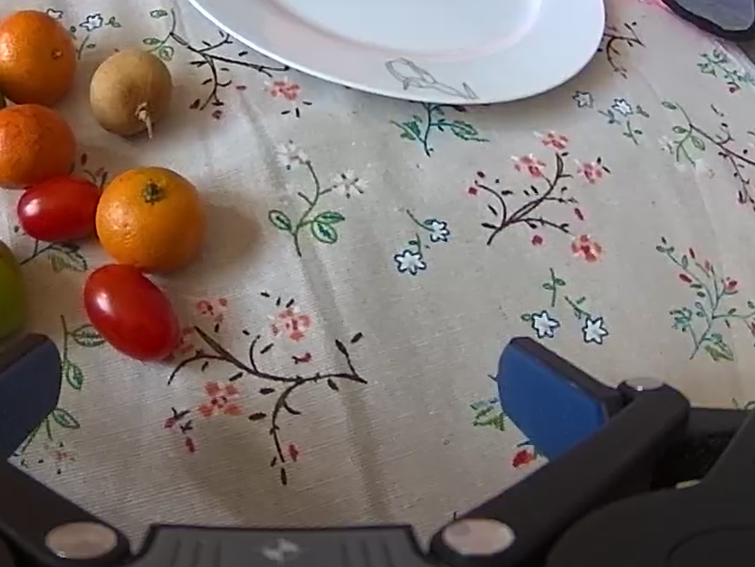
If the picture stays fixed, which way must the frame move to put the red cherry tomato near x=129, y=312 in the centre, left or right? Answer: Left
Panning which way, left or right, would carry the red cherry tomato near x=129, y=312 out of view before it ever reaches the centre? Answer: Right
